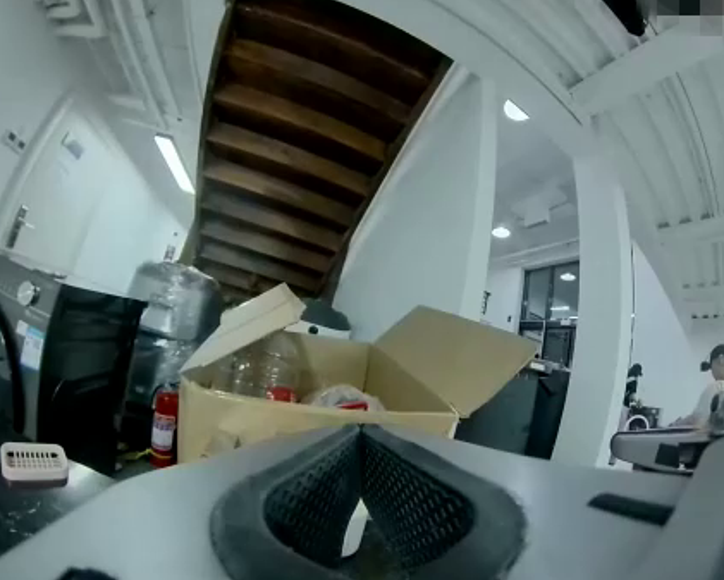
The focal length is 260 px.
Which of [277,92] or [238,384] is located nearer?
[238,384]

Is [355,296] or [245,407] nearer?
[245,407]

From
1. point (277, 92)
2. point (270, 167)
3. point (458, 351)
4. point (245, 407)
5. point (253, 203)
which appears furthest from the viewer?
point (253, 203)

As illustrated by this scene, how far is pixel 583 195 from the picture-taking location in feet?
4.16

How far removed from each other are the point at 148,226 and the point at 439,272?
155.26 inches

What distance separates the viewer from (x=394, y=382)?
783 mm

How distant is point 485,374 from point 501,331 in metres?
0.16

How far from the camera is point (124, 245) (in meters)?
2.55

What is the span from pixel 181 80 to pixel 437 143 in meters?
1.99

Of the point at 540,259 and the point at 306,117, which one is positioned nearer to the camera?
the point at 306,117

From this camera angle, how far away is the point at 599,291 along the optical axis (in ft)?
3.52

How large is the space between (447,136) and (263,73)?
3.697ft

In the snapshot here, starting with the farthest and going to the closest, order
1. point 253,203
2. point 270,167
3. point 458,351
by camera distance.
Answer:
1. point 253,203
2. point 270,167
3. point 458,351

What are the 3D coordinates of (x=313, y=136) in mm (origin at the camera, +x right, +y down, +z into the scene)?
(-307, -989, 1527)

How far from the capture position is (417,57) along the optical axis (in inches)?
46.94

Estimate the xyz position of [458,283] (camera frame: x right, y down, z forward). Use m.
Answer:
(0.344, -0.025, 0.899)

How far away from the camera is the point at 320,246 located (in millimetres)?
2141

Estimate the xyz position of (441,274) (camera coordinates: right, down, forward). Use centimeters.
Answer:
(31.4, -6.2, 100.9)

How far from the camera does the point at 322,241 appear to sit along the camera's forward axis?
6.886 feet

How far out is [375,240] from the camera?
1906mm

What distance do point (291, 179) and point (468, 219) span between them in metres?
1.36

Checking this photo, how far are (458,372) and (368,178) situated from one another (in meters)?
1.56

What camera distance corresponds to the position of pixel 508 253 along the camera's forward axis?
6.88 meters
